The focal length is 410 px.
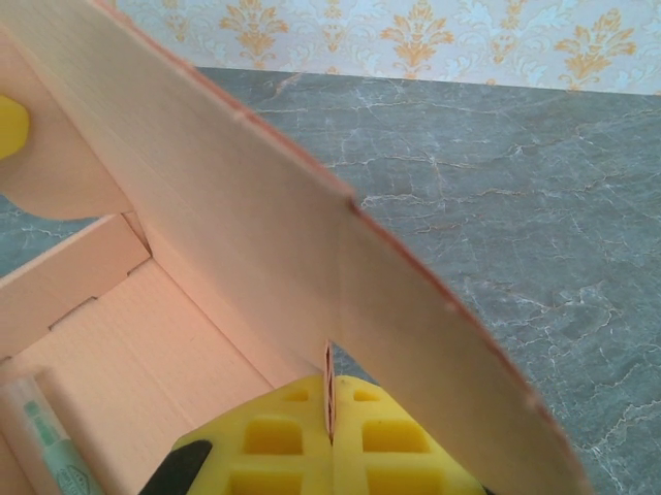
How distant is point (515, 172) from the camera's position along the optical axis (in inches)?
11.42

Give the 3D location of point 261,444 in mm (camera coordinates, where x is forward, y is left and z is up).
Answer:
(72, 13, -36)

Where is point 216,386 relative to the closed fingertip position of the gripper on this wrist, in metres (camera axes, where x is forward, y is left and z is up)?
(0.096, 0.056, -0.032)

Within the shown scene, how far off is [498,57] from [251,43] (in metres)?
0.218

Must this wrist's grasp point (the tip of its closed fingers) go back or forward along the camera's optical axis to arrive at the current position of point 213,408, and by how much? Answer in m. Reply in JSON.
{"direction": "forward", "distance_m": 0.091}

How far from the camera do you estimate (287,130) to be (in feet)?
1.053

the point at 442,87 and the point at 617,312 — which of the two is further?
the point at 442,87

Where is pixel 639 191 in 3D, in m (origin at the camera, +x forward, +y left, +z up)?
(0.278, -0.213, 0.037)

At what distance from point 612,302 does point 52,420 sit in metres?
0.291

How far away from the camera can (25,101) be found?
131 mm

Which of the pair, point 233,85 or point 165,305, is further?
point 233,85

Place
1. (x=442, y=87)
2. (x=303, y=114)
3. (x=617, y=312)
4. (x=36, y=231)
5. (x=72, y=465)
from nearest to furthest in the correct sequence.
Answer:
(x=72, y=465) → (x=617, y=312) → (x=36, y=231) → (x=303, y=114) → (x=442, y=87)

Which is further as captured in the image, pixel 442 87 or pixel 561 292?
pixel 442 87

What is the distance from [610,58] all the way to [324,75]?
0.241 metres

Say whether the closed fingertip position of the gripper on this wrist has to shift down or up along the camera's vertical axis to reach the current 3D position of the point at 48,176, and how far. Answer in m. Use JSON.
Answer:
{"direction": "up", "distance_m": 0.061}

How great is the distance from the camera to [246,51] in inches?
14.60

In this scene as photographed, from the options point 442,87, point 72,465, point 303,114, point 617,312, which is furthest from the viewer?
point 442,87

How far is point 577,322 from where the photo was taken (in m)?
0.219

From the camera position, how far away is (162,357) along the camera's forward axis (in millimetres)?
198

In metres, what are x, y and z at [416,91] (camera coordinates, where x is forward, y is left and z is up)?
(0.352, -0.072, 0.134)

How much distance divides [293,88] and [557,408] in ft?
1.009

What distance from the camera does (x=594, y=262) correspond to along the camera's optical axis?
24.3 cm

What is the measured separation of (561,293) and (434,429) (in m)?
0.199

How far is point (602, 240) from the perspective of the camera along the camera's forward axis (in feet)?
0.829

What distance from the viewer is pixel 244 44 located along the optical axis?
1.203ft

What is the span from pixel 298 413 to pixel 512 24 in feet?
1.170

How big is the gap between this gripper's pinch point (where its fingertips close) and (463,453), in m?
0.038
